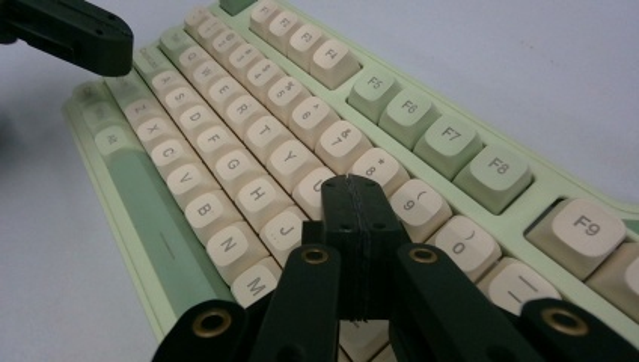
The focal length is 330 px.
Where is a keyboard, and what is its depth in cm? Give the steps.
Pixel: (256, 109)
Edge pixels: (87, 166), (569, 175)
Span in pixels = √((569 - 87)² + (175 - 166)²) = 482 px
Physical span ≈ 20.3 cm
Depth = focal length · physical span / span in pixels = 330 · 20.3 / 482 = 13.9 cm
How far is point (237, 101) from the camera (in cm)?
15.2
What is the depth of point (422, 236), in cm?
10.3
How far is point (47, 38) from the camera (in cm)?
13.4
